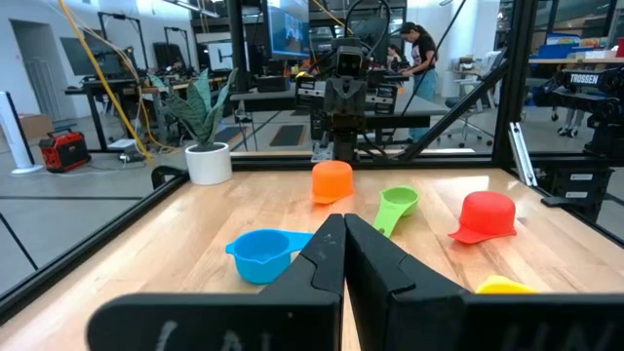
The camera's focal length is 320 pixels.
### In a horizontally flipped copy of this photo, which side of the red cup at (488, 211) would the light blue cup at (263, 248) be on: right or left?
right

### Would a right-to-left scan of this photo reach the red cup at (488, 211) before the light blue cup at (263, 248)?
yes

